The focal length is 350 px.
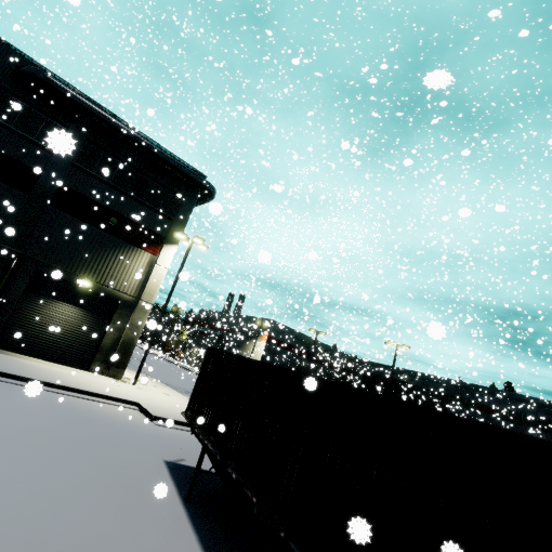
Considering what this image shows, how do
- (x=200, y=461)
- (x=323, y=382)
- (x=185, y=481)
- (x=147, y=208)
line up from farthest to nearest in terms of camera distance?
(x=147, y=208), (x=185, y=481), (x=200, y=461), (x=323, y=382)

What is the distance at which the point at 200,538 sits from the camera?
288 inches

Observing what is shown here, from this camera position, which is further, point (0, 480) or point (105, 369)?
point (105, 369)

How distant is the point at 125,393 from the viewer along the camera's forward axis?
1757 centimetres

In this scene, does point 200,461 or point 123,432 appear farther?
point 123,432

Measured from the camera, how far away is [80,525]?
20.3 feet

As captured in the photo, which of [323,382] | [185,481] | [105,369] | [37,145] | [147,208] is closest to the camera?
[323,382]

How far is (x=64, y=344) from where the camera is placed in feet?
63.9

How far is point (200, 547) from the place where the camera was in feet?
23.0

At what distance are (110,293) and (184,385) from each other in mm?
14956

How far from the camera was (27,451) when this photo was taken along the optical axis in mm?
8075

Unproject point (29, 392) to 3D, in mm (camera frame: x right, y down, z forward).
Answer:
(-2383, 1111, 3262)

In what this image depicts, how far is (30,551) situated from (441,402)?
51.8m

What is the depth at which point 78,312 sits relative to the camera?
785 inches

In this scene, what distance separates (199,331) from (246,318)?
1231cm

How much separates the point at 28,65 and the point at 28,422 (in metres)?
18.2

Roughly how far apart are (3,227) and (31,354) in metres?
7.01

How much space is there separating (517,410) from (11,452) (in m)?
55.9

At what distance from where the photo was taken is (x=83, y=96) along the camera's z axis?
1953 centimetres

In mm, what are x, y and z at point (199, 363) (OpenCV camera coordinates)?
(-14336, 15750, 64041)

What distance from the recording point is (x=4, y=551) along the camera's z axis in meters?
4.93

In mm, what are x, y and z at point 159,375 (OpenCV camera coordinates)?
(-11632, 9636, 34185)
